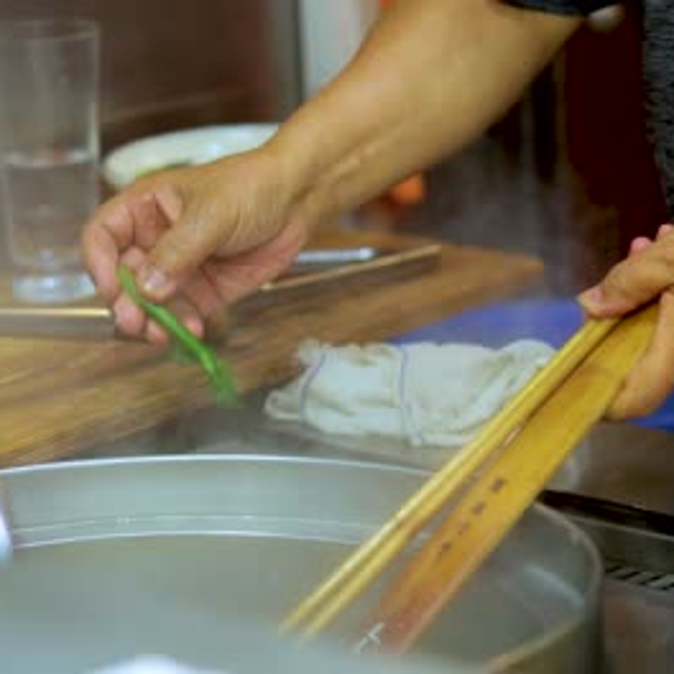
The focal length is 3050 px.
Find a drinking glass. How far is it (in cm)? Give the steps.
Location: (44, 146)
Endpoints: (39, 19), (52, 302)
Size in the image = sqrt((52 - 39)^2 + (302 - 19)^2) = 283 px
Real size: about 16.3 cm
Depth = focal length * real size / size in the image = 3050 * 16.3 / 283 = 175.7 cm
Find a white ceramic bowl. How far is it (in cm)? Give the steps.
Location: (179, 149)
Endpoints: (103, 169), (277, 126)
Size in the image = sqrt((277 - 103)^2 + (169 - 126)^2) = 179 px
Real size: about 10.5 cm
Depth = focal length * real size / size in the image = 3050 * 10.5 / 179 = 178.9 cm
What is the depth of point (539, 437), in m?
1.189
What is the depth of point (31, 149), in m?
1.760
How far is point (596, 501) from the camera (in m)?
1.304
